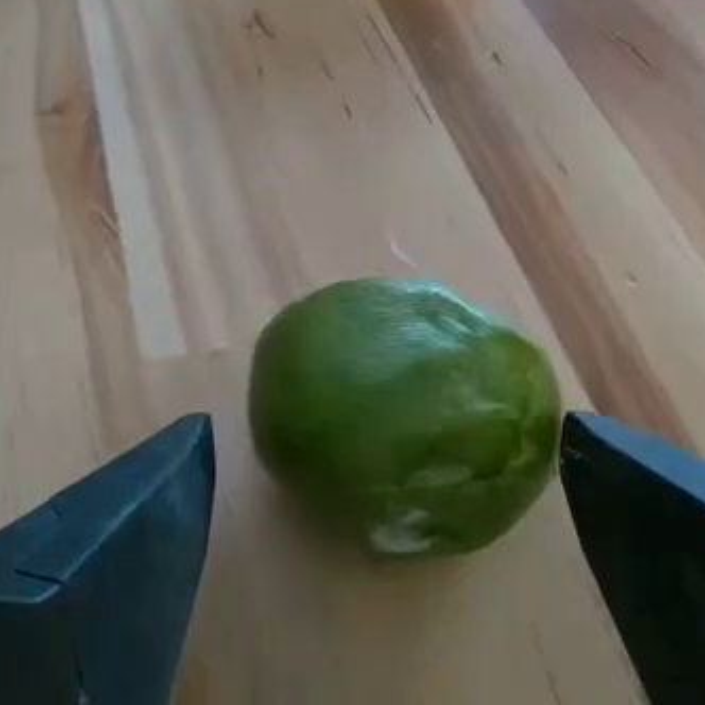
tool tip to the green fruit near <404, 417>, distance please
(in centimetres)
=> Something like 1.2 cm.
